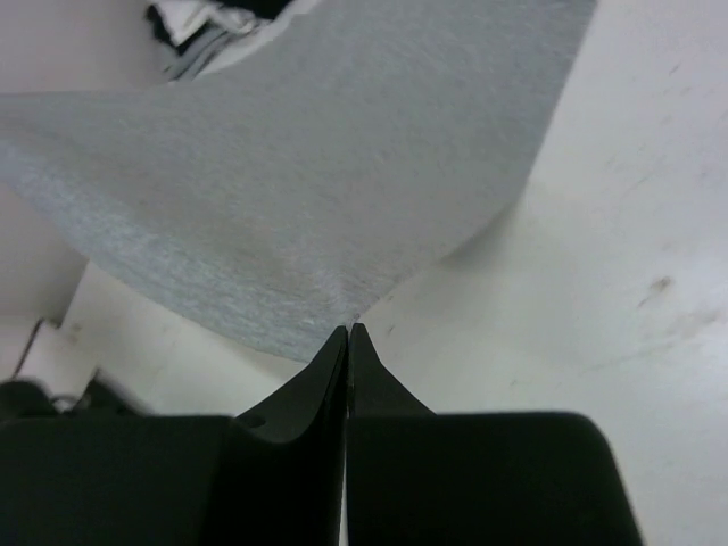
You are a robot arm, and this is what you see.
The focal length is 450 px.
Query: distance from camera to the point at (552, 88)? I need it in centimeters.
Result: 36 centimeters
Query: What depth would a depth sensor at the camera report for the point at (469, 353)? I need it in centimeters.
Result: 34 centimeters
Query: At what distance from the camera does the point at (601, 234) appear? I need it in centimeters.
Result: 32 centimeters
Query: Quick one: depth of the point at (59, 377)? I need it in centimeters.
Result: 63 centimeters
